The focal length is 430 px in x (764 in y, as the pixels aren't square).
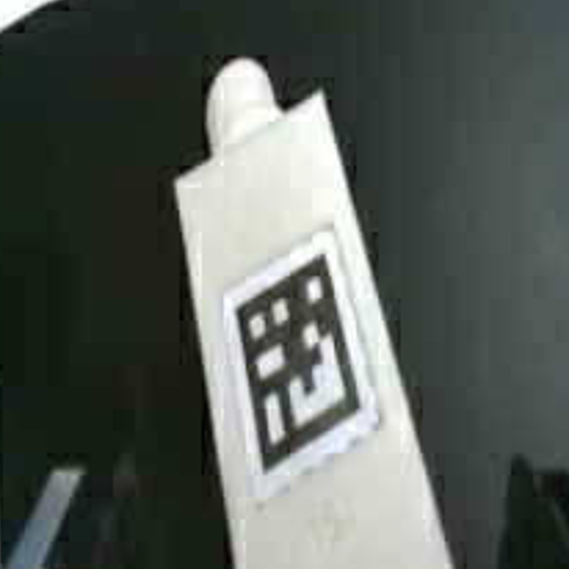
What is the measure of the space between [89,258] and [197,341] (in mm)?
38

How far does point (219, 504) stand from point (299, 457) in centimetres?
4.2

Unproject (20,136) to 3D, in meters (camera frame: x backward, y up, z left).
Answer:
(-0.148, 0.028, 0.088)

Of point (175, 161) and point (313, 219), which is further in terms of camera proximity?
point (175, 161)

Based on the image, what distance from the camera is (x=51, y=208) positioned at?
0.140m

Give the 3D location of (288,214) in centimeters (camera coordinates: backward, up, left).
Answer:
(-9.3, 0.8, -0.1)

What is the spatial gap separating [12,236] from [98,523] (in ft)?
0.303

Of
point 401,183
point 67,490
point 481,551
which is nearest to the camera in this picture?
point 67,490

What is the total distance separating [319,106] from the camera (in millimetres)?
97

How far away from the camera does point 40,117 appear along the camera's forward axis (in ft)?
0.488

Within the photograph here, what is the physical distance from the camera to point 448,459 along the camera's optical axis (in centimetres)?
11.2

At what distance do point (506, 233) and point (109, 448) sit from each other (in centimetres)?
11.6

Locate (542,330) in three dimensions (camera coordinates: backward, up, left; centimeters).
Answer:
(-11.6, -0.7, -6.9)

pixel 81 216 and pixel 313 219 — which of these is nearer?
pixel 313 219

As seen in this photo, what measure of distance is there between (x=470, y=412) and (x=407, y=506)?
0.046 m

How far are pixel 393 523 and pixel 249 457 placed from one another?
0.027m

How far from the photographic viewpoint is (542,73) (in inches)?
5.26

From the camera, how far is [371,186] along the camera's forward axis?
0.131m

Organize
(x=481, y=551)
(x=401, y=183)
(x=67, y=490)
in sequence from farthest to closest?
(x=401, y=183)
(x=481, y=551)
(x=67, y=490)

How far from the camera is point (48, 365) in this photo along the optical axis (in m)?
0.128

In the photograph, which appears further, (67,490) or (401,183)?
(401,183)

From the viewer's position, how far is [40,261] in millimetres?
136

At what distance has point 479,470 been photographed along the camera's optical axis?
11.0 centimetres
